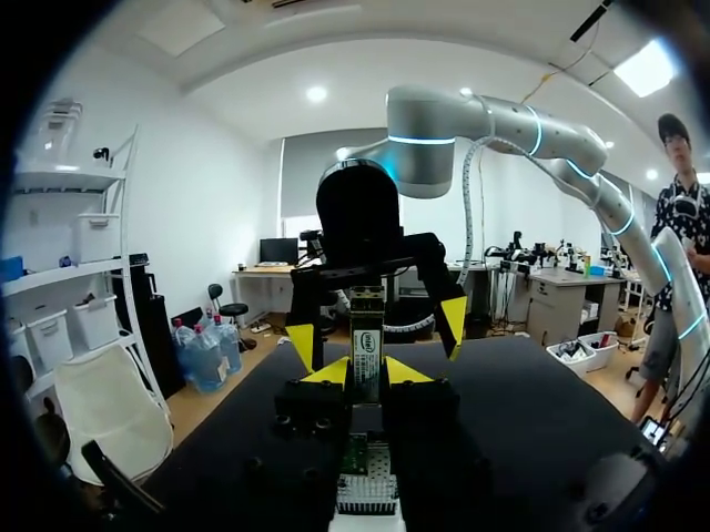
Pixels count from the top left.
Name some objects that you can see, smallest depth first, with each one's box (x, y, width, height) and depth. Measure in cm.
clear plastic water bottle: [186, 325, 41, 67], 128.1 cm
clear plastic water bottle: [173, 318, 22, 63], 131.2 cm
clear plastic water bottle: [214, 315, 28, 60], 153.6 cm
clear plastic water bottle: [199, 307, 15, 23], 165.4 cm
black stool: [207, 284, 50, 67], 192.5 cm
white desk: [232, 266, 62, 62], 259.8 cm
black monitor: [260, 238, 38, 27], 304.2 cm

